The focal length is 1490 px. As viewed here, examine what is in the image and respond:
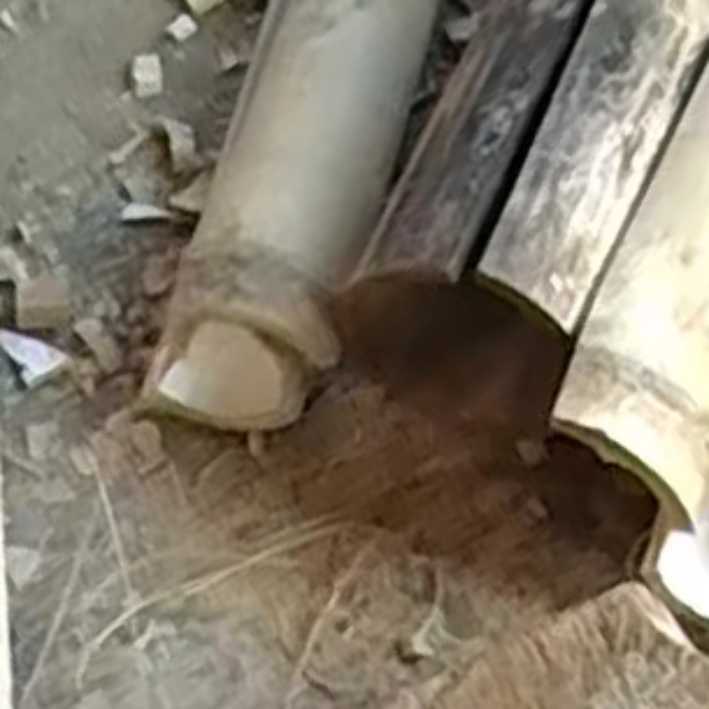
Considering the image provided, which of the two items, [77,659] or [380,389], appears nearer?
[77,659]

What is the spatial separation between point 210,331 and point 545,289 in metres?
0.152

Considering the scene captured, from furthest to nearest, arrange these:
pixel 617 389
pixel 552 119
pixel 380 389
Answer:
1. pixel 380 389
2. pixel 552 119
3. pixel 617 389

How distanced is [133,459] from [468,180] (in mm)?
180

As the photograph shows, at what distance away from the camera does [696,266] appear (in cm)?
54.2

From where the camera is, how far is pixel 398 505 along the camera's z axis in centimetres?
58.2

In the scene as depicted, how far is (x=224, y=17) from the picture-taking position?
758 mm

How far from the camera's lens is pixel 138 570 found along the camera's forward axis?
0.571 metres

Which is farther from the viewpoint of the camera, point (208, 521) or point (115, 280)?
point (115, 280)

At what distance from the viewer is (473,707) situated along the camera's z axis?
435 mm

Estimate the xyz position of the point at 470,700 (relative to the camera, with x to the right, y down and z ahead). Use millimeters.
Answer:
(34, 100, 437)

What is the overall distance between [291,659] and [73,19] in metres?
0.376

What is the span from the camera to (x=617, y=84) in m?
0.566

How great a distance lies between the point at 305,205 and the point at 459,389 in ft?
0.320

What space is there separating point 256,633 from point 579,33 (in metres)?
0.261

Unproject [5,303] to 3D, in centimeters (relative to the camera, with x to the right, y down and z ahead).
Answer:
(-15.1, -2.2, 64.7)

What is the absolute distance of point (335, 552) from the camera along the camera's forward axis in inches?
22.65

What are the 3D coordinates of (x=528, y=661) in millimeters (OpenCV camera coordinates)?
(51, 90, 443)

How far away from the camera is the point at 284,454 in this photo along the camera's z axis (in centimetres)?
60.3

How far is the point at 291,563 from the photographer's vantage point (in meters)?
0.576

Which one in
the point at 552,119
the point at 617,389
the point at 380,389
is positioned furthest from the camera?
the point at 380,389

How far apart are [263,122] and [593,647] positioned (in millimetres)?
304
